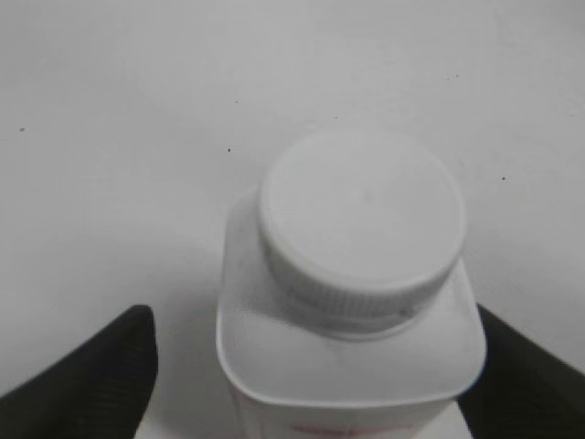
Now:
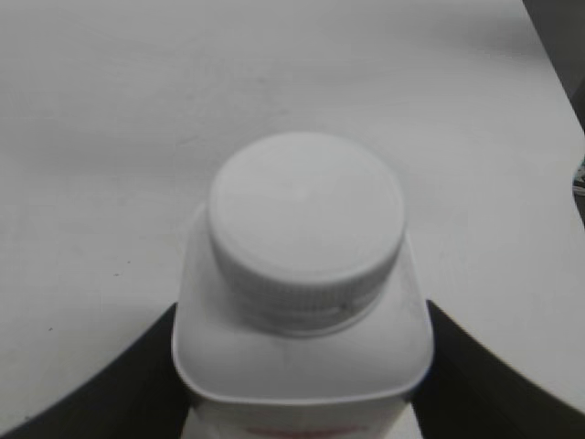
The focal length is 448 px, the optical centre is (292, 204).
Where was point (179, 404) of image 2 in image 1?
on the gripper
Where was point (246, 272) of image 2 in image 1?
moved
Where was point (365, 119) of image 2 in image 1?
[580, 53]
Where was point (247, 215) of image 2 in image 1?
moved
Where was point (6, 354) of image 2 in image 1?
[306, 97]
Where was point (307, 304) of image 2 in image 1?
moved
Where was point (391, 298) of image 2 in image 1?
moved
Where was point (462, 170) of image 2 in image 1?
out of view
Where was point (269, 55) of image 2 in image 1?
out of view
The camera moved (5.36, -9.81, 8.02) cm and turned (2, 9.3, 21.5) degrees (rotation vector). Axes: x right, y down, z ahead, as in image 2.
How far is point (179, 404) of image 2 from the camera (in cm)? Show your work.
Same point in image 1: it moves with the camera, so can't triangulate
Estimated depth ≈ 10.3 cm
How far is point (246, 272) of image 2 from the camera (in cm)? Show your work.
Same point in image 1: it moved, so can't triangulate
Estimated depth ≈ 7.6 cm
